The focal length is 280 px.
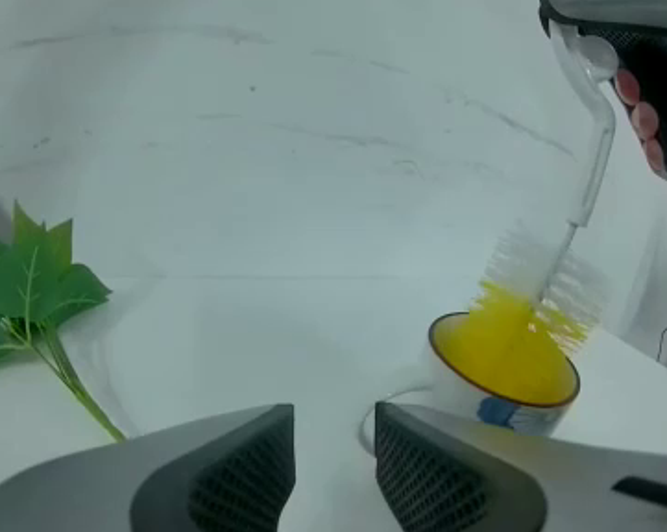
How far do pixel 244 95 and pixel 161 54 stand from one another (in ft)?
0.396

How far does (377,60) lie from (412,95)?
74 millimetres

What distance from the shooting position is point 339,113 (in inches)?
14.13

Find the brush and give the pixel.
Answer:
[551, 290]

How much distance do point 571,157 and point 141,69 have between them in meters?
0.841

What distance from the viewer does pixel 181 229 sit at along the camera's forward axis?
35.4 cm

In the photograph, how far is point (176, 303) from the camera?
1.130 ft

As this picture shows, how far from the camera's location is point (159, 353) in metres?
0.280

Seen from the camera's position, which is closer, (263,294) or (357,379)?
(357,379)

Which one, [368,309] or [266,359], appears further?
[368,309]

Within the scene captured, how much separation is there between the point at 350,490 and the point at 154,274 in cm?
36.5

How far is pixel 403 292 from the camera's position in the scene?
18.14 inches

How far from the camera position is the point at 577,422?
260 millimetres

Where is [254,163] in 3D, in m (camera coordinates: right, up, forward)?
(-0.105, 0.137, 0.352)

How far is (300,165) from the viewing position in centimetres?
37.0

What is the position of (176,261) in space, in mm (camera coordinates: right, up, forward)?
(-223, 7, 367)

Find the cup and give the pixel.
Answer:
(529, 416)

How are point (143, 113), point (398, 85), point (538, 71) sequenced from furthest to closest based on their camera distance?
1. point (538, 71)
2. point (398, 85)
3. point (143, 113)

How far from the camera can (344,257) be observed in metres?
0.439
